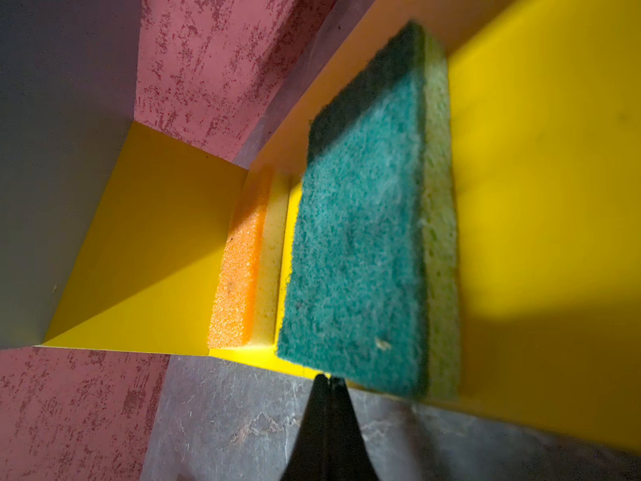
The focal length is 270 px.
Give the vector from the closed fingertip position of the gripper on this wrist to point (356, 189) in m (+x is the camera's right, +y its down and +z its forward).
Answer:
(0.013, -0.065, 0.001)

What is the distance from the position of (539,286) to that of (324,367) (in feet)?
0.205

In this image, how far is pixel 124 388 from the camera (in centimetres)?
51.0

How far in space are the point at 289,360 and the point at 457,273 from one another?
68 mm

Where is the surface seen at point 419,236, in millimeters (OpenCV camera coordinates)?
(26, -1, 71)

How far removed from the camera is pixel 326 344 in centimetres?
8.9

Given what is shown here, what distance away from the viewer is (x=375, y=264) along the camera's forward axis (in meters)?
0.080

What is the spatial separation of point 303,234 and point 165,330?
0.659ft

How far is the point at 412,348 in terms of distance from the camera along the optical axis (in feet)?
0.210

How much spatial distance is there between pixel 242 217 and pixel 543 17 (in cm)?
19.0

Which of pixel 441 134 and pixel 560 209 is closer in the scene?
pixel 560 209

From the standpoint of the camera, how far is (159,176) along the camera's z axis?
0.274 metres

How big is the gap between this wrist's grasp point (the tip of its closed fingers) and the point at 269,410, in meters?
0.096

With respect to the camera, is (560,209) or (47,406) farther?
(47,406)

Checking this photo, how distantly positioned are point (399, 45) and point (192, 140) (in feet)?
1.664

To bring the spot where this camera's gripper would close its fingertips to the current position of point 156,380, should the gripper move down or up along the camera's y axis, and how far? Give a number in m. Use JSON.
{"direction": "down", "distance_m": 0.209}

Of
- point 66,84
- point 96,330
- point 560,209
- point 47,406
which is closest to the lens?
point 560,209

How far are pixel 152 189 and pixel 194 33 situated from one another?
20.0 centimetres

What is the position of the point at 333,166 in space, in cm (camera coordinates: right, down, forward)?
(0.6, -2.9, 11.4)

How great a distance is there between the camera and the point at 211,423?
0.246 meters

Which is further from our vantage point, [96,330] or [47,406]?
[47,406]

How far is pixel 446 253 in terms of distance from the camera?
0.247 ft

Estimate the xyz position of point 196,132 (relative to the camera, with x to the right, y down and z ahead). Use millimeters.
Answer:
(-226, -185, 491)

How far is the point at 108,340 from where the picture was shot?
225mm

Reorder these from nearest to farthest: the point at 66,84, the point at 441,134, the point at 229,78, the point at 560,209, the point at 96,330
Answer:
the point at 560,209 → the point at 441,134 → the point at 66,84 → the point at 96,330 → the point at 229,78

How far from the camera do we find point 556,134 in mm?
64

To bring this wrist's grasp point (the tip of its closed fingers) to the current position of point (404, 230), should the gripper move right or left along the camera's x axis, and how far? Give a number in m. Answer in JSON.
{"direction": "right", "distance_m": 0.023}
